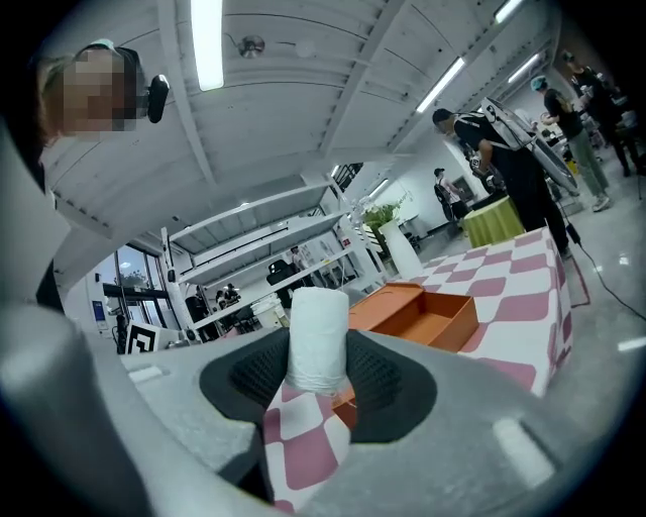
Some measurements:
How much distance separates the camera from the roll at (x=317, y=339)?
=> 0.09 meters
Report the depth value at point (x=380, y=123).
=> 2.34 meters
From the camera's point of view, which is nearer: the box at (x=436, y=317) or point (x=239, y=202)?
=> The box at (x=436, y=317)
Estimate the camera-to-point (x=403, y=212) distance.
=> 4.66 meters
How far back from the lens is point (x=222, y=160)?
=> 1.74 meters
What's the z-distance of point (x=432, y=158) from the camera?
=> 3.12 meters
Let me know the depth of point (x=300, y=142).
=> 2.17 meters
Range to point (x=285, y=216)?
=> 2.13 meters
